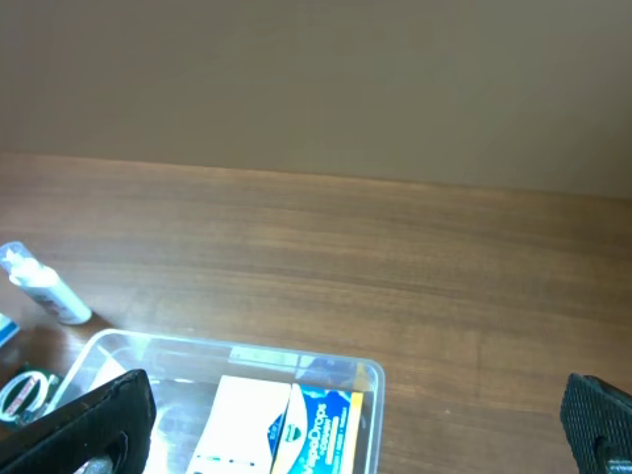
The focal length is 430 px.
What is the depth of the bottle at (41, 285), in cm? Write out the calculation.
True size ≈ 4.2 cm
Edge pixels: (32, 297), (54, 271)
Size in the image = √((54 − 32)² + (297 − 271)²) = 34 px
Depth = focal length × true size ÷ size in the image = 430 × 4.2 ÷ 34 = 53.1 cm
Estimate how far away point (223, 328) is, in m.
0.569
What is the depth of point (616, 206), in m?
0.719
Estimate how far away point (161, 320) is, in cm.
57.8
